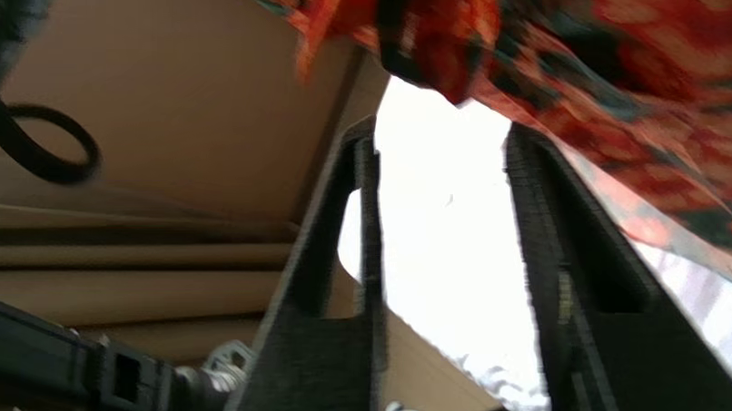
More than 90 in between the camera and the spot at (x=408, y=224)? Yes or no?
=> no
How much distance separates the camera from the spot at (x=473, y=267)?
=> About 87.6 cm.
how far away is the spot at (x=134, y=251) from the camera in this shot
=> Estimated at 144.4 cm.
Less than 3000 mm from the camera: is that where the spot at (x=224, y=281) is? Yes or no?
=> yes
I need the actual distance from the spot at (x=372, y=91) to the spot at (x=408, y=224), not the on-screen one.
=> Estimated: 99.9 cm.
